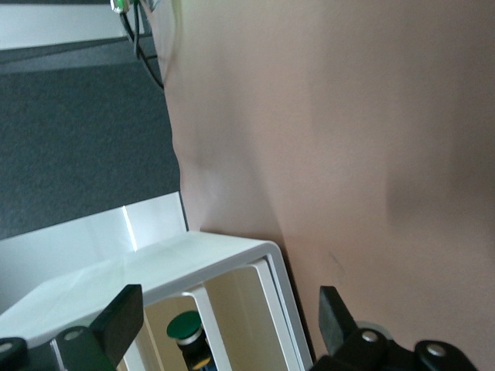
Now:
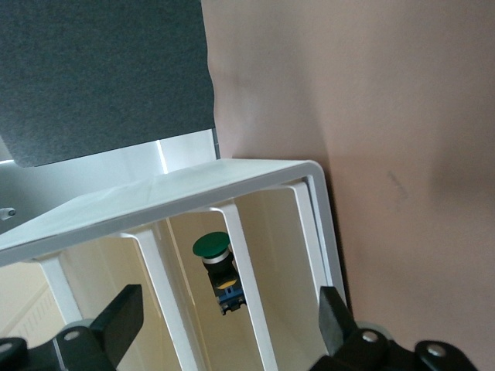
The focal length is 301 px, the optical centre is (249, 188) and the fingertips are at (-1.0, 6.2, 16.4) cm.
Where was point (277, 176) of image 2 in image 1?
[241, 258]
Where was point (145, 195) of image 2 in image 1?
[120, 283]
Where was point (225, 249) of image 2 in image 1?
[198, 328]
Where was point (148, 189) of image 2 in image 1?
[120, 274]
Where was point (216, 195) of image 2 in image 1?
[188, 281]
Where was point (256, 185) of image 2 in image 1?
[223, 267]
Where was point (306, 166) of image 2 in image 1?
[265, 246]
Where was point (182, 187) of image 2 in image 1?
[156, 272]
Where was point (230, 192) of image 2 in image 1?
[199, 277]
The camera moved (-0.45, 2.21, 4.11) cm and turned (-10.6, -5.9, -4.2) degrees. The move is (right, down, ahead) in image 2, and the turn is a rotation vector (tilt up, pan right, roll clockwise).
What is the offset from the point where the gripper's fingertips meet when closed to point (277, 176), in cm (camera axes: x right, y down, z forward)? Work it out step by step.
Match in image 1: (241, 258)
Lens distortion: small
Corrected for the turn = (241, 258) rotated by (10.6, 5.9, 4.2) degrees = (269, 202)
Disparity in y = 202 - 176 = 26 px
Pixels from centre = 202 - 188 = 14 px
Depth = (focal length * move down - pixels from centre * move ahead) / disparity = (301 * 2.21 - 14 * 4.11) / 26 = (665.21 - 57.54) / 26 = 607.67 / 26 = 23.4 cm
Right of the camera = (x - centre x) * depth / focal length = (277 - 249) * 23.4 / 301 = 2.2 cm
Down from the camera = (y - centre y) * depth / focal length = (176 - 188) * 23.4 / 301 = -0.9 cm
Offset = (right, down, depth) - fingertips = (2.2, -0.9, 23.4) - (-1.0, 6.2, 16.4) = (3.2, -7.1, 7.0) cm
Is that point where the fingertips would close? no
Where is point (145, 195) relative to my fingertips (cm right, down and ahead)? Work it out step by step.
Match in image 1: (120, 283)
Lens distortion: small
Corrected for the turn = (120, 283) rotated by (10.6, 5.9, 4.2) degrees = (155, 214)
Disparity in y = 214 - 195 = 19 px
Pixels from centre = 214 - 188 = 26 px
Depth = (focal length * move down - pixels from centre * move ahead) / disparity = (301 * 2.21 - 26 * 4.11) / 19 = (665.21 - 106.86) / 19 = 558.35 / 19 = 29.4 cm
Right of the camera = (x - centre x) * depth / focal length = (145 - 249) * 29.4 / 301 = -10.2 cm
Down from the camera = (y - centre y) * depth / focal length = (195 - 188) * 29.4 / 301 = 0.7 cm
Offset = (right, down, depth) - fingertips = (-10.2, 0.7, 29.4) - (-1.0, 6.2, 16.4) = (-9.2, -5.5, 13.0) cm
Is that point where the fingertips would close? no
